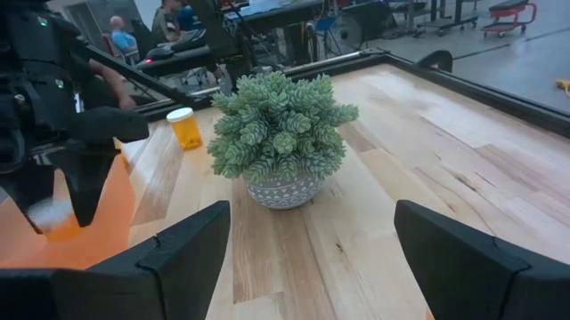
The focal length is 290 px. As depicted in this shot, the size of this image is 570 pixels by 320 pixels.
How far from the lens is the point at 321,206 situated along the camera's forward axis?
0.321 metres

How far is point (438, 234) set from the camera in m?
0.079

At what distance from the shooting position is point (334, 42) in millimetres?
3712

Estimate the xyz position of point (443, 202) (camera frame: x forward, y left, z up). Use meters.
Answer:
(0.289, -0.159, -0.042)

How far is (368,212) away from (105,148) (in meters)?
0.266

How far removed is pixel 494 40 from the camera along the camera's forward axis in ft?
11.939

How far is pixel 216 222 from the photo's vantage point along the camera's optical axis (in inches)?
3.52

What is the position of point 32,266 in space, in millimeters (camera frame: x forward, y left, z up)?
(252, 225, -93)

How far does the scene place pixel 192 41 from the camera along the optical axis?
3.944ft

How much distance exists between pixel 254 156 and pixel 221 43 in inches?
17.37

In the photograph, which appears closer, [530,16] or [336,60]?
[336,60]

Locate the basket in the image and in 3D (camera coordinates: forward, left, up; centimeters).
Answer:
[112, 209], at (34.6, 21.0, -5.8)

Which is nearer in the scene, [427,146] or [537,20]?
[427,146]

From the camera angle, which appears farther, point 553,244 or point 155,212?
point 155,212

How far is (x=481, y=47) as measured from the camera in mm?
3456

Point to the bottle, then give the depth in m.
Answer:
(54, 221), 0.264 m

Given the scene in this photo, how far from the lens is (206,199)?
1.237 feet

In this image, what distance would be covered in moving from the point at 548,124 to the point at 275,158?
35.4 centimetres

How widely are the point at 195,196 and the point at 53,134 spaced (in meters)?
0.178
